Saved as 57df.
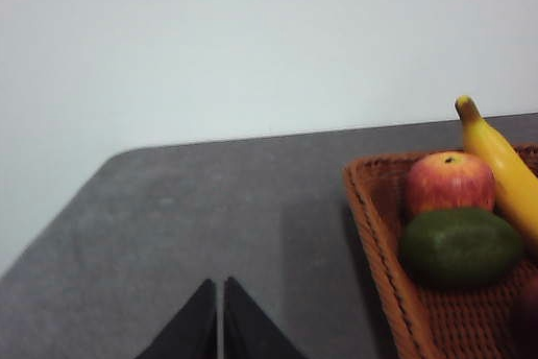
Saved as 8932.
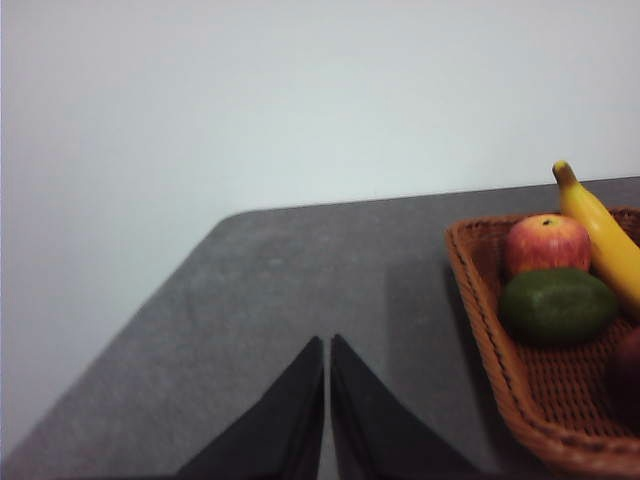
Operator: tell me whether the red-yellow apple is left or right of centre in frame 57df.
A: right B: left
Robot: A: right
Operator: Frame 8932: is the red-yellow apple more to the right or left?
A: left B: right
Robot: B: right
